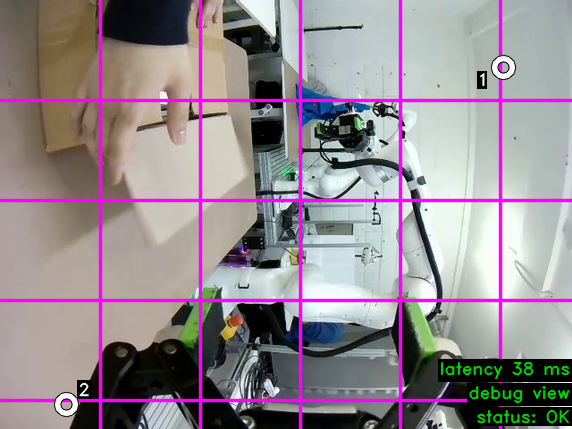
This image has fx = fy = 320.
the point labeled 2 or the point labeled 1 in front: the point labeled 2
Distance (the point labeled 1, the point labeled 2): 3.3 m
